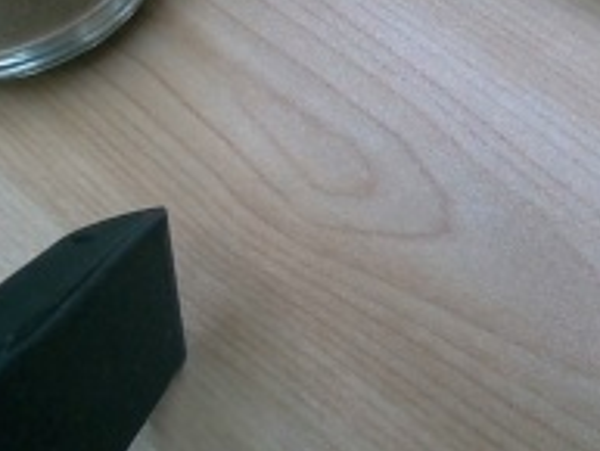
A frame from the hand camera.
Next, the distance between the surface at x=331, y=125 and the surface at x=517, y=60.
4.6 centimeters

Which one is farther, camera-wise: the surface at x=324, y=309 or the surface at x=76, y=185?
The surface at x=76, y=185

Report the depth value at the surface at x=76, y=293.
7.6 centimeters

